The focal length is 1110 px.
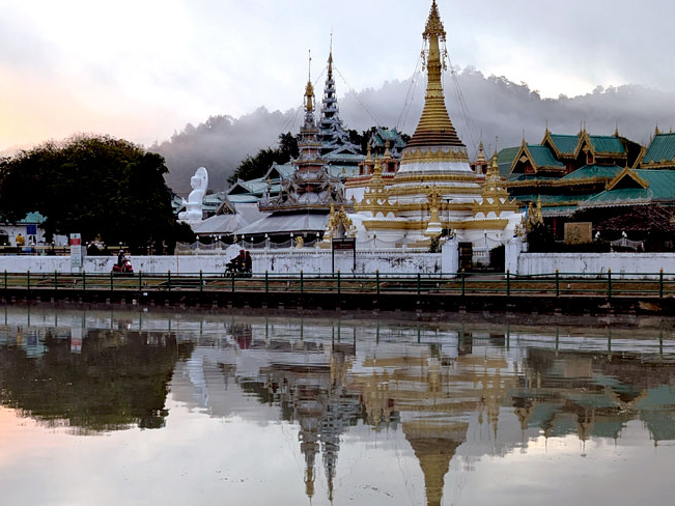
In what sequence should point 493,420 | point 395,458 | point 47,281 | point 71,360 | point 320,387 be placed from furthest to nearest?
point 47,281
point 71,360
point 320,387
point 493,420
point 395,458

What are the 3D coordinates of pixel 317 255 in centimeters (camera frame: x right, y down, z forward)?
(-71, 9, 4012)

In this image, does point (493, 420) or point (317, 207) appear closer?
point (493, 420)

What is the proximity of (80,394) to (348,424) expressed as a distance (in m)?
4.52

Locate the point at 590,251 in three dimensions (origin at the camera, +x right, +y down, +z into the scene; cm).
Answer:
(883, -5, 3949)

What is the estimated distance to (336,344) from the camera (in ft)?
74.8

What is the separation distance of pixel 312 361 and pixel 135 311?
17.2 meters

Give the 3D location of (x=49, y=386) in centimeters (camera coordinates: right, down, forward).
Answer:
(-427, 198, 1630)

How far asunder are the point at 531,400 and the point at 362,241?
27966 mm

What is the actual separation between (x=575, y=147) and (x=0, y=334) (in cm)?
4639

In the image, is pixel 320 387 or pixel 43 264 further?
pixel 43 264

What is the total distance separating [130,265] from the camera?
144 feet

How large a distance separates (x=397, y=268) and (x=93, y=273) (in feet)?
46.0

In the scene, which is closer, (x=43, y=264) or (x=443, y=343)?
(x=443, y=343)

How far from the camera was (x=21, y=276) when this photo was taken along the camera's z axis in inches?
1813

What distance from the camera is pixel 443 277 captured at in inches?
1422

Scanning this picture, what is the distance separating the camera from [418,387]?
52.0ft

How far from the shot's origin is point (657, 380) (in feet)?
55.1

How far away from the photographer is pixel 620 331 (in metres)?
26.0

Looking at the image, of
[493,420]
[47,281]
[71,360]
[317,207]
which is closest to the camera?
[493,420]

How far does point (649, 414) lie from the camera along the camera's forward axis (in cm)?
1365

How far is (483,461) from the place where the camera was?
10840 millimetres

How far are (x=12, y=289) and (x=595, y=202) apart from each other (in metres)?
28.2
